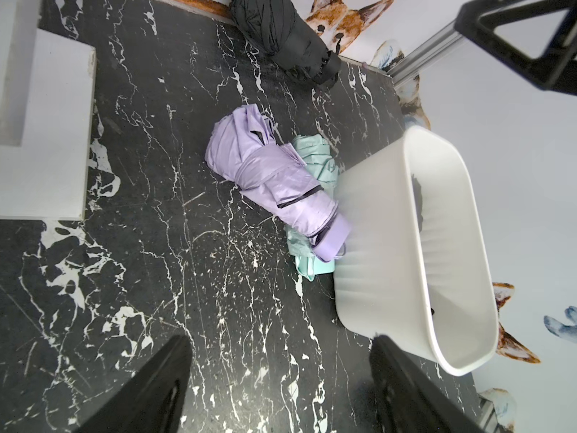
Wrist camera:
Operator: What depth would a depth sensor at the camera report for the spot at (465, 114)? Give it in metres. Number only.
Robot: 0.510
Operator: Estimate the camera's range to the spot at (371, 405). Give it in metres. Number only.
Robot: 0.344
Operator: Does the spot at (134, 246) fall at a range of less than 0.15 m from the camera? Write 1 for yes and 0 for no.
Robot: 0
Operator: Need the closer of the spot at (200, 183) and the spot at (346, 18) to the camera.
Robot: spot at (200, 183)
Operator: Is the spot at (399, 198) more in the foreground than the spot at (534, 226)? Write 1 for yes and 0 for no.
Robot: 1
